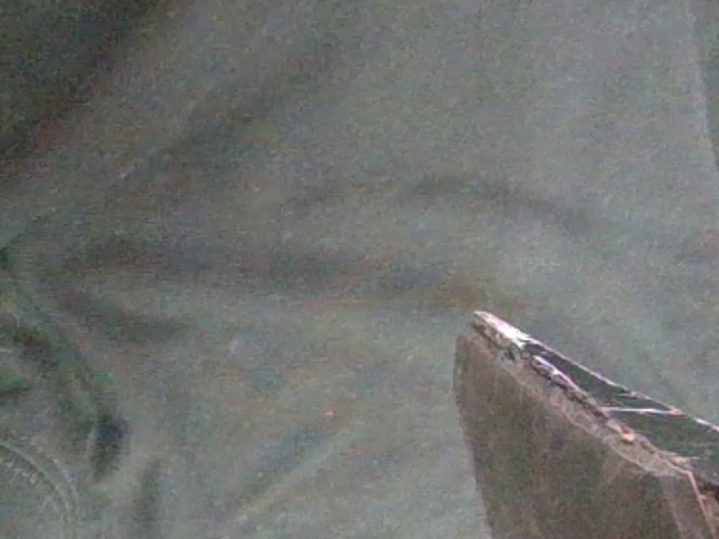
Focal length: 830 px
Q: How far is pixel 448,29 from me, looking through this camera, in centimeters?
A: 20.0cm
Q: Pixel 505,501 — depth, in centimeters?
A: 13.0cm
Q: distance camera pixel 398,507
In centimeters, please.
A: 24.7cm
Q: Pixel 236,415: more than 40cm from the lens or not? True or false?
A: false
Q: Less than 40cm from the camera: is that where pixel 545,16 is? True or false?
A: true
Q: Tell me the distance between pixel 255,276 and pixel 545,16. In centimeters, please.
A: 9.9cm
